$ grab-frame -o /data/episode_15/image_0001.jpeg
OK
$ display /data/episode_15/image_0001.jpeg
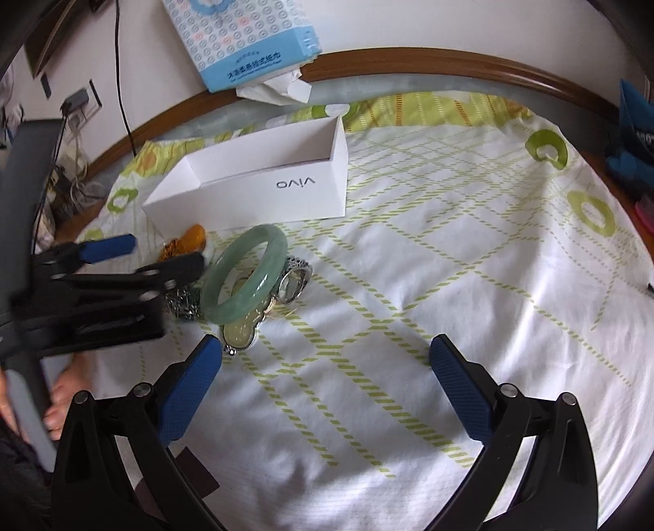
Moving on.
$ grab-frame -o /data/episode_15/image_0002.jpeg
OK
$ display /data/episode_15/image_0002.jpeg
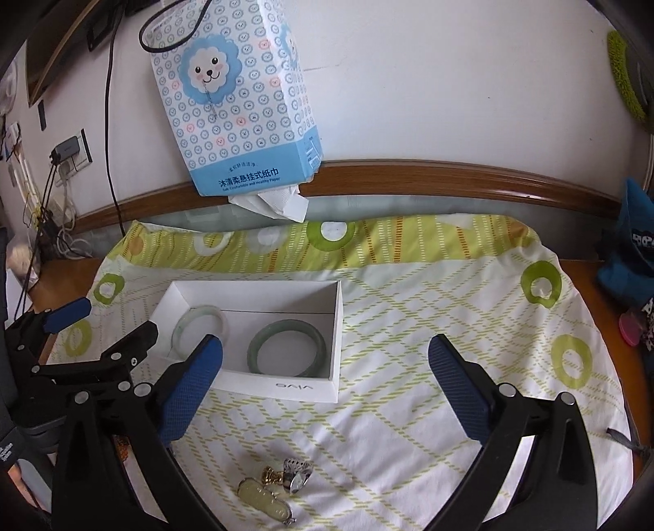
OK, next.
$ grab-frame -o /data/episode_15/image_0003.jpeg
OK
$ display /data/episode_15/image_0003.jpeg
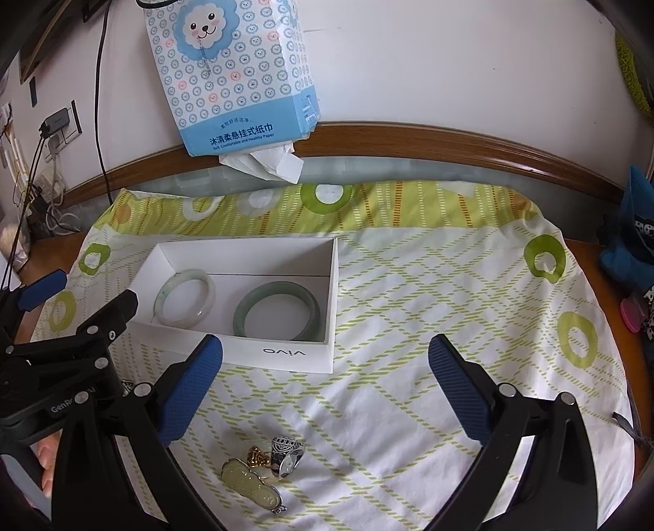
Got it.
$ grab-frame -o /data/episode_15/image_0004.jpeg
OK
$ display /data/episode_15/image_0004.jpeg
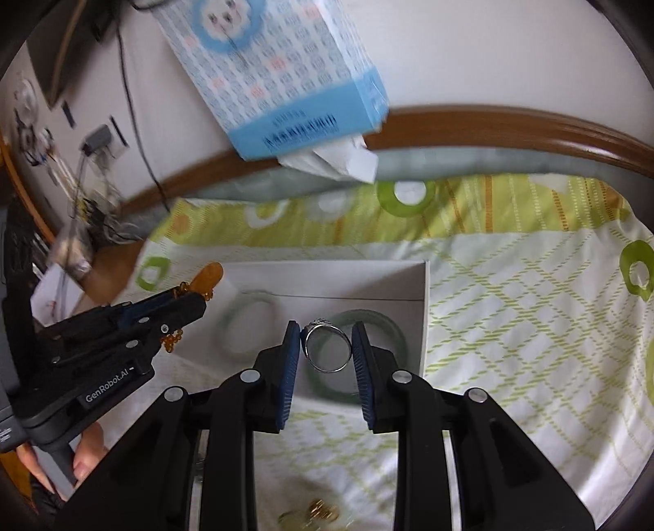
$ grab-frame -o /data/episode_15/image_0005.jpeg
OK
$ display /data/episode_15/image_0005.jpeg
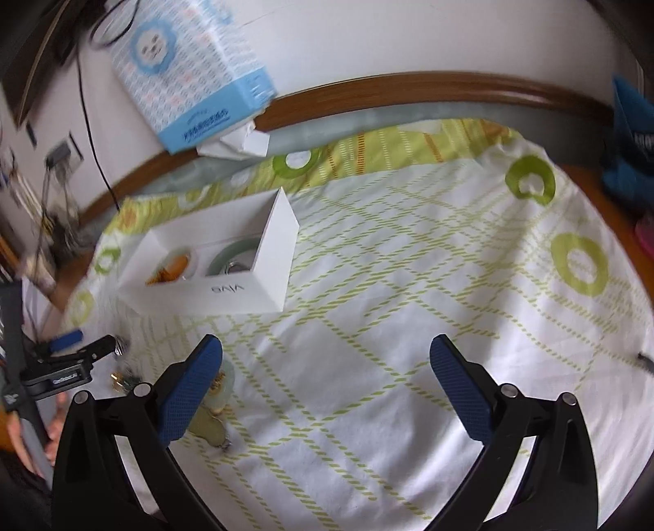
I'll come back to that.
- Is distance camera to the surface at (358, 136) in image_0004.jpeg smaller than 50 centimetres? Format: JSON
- {"answer": true}
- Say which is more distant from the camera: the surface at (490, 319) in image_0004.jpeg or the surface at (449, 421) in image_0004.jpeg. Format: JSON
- {"answer": "surface at (490, 319) in image_0004.jpeg"}
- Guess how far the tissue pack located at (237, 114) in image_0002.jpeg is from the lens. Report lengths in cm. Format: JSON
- {"answer_cm": 20.8}
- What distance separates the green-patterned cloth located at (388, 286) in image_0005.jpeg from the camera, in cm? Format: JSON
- {"answer_cm": 16.6}
